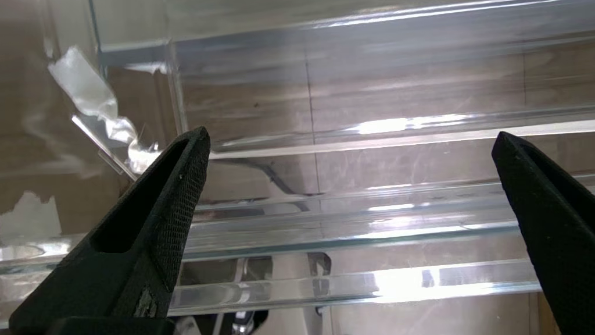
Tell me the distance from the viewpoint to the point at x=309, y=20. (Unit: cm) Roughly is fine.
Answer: Around 29 centimeters.
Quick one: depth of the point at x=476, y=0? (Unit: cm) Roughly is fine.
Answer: Around 27 centimeters.
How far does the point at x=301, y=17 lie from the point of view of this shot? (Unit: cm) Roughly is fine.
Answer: Around 30 centimeters.
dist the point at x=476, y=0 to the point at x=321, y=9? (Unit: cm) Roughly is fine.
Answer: Around 12 centimeters.
